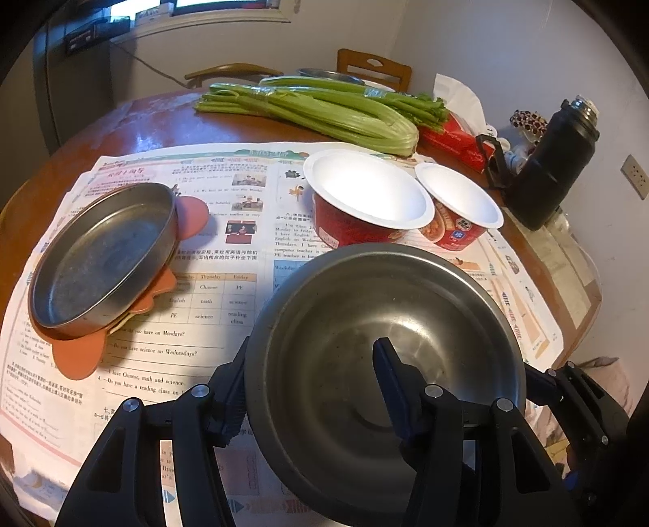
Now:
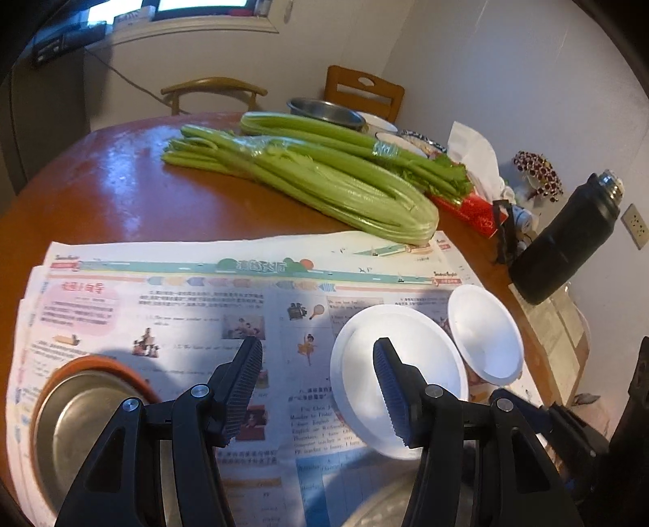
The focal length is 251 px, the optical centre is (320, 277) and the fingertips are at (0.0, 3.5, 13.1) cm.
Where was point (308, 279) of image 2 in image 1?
[303, 160]
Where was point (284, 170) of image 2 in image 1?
[290, 102]
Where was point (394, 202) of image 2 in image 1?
[378, 120]
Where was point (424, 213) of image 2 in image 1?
[403, 127]
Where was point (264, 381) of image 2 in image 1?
[258, 207]
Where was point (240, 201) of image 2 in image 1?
[256, 128]
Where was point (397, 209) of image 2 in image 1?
[381, 125]
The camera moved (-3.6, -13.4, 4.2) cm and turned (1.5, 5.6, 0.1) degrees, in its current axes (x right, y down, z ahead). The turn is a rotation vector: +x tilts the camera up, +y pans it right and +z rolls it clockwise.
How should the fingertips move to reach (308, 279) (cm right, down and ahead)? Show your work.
In image 1: (303, 160)
Lens distortion: too large to triangulate
Depth by eye ≈ 23.6 cm
Right of the camera = (x − centre x) × depth ÷ focal length = (308 − 320) × 23.6 ÷ 251 = -1.1 cm
Down from the camera = (y − centre y) × depth ÷ focal length = (279 − 277) × 23.6 ÷ 251 = 0.2 cm
From the fingertips = (right, down, depth) − fingertips = (-1.1, 0.2, 23.6) − (0.0, 3.5, 13.1) = (-1.1, -3.3, 10.5) cm
Between the fingers? no
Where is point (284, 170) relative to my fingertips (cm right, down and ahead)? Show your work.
In image 1: (290, 102)
Lens distortion: too large to triangulate
Depth by eye ≈ 27.3 cm
Right of the camera ≈ -4.1 cm
Down from the camera ≈ -12.6 cm
From the fingertips = (right, down, depth) − fingertips = (-4.1, -12.6, 27.3) − (0.0, 3.5, 13.1) = (-4.1, -16.1, 14.2) cm
Between the fingers? no
